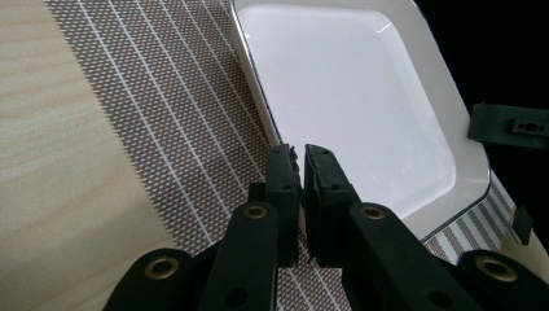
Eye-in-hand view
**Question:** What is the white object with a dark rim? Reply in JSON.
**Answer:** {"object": "tray"}

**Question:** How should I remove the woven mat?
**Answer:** Clear it first, then lift by an edge.

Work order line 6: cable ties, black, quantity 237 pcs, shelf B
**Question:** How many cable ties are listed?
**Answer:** 237 pcs

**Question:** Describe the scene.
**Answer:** An empty white tray with a dark rim sits on a striped, woven brown-grey mat on a pale wooden surface. Black gripper jaws reach in from the bottom, near the tray's edge. The background at the upper right is very dark.

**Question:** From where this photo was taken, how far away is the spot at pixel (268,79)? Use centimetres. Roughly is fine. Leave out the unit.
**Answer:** 15

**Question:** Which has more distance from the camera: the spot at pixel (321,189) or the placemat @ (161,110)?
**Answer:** placemat @ (161,110)

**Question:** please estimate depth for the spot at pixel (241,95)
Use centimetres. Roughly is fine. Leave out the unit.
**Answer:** 15

